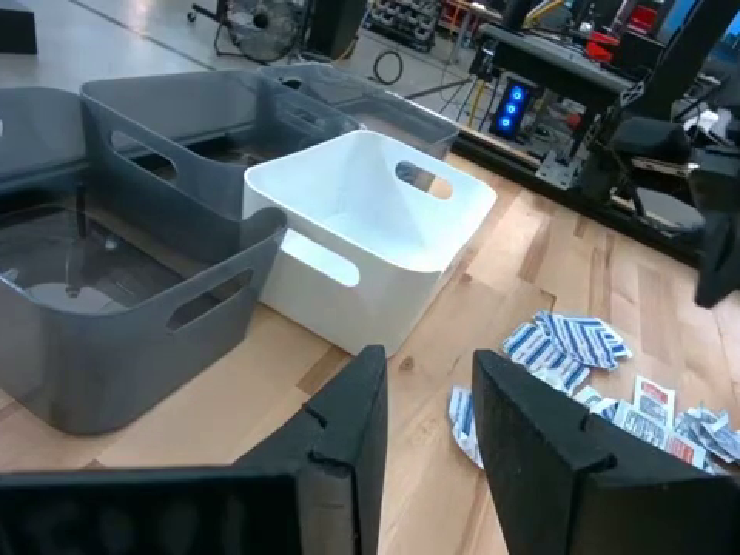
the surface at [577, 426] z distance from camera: 69 millimeters
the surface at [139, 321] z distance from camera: 218 millimeters
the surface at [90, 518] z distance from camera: 37 millimeters
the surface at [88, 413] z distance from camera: 236 millimeters
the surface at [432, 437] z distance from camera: 309 millimeters
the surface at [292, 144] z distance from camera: 541 millimeters
